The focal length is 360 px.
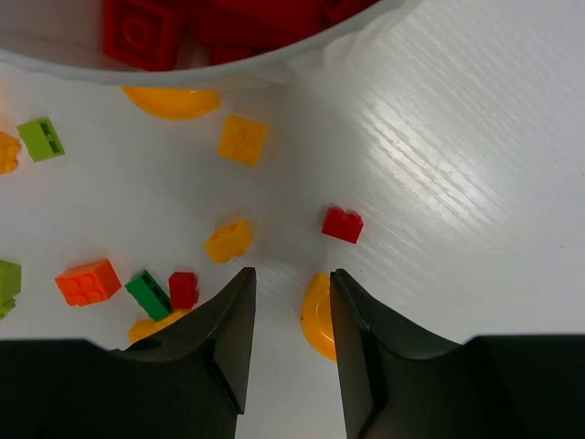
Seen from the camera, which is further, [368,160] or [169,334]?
[368,160]

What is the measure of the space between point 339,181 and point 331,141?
0.056ft

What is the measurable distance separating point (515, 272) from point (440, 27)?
10.8 cm

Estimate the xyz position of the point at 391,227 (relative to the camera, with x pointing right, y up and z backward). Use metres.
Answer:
(0.040, -0.001, -0.157)

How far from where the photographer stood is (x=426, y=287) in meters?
0.166

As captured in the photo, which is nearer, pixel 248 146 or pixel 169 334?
pixel 169 334

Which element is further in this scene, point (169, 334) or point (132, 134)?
point (132, 134)

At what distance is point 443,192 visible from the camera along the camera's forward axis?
15.1 cm

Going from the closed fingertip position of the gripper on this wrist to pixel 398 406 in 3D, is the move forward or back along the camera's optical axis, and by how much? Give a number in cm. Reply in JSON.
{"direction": "back", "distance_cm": 9.0}

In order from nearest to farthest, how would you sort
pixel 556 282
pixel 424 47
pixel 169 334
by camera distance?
pixel 169 334, pixel 424 47, pixel 556 282

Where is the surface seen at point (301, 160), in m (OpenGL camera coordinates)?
(0.001, 0.027, -0.151)

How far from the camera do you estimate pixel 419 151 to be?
0.146 metres

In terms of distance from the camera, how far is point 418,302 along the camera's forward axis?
0.552ft

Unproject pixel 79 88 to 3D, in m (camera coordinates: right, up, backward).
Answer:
(-0.091, 0.056, -0.147)

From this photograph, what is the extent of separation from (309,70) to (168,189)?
7.8 cm

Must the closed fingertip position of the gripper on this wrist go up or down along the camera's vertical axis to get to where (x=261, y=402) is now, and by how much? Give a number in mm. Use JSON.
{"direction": "down", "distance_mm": 76}

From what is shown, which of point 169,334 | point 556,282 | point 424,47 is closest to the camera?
point 169,334

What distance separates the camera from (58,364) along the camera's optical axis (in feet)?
0.107

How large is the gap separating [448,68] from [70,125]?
0.513 feet

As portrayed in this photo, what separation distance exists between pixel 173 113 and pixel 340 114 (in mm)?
67

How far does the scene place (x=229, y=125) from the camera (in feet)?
0.453

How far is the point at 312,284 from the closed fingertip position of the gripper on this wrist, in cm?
2.3

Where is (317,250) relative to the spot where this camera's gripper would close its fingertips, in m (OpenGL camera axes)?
(0.011, 0.010, -0.014)

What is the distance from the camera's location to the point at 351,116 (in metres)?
0.144

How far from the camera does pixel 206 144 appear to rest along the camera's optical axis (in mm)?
151

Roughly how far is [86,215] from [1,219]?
0.141 ft

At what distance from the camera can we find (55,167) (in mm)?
159
